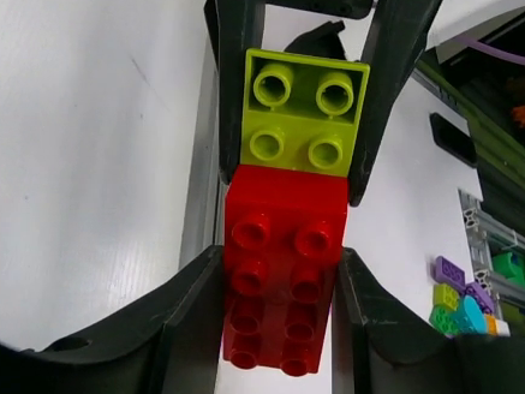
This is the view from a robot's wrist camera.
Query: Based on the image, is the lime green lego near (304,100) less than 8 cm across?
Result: yes
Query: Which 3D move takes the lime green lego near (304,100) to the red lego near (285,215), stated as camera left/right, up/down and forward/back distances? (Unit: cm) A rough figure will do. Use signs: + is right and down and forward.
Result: -1, +3, -1
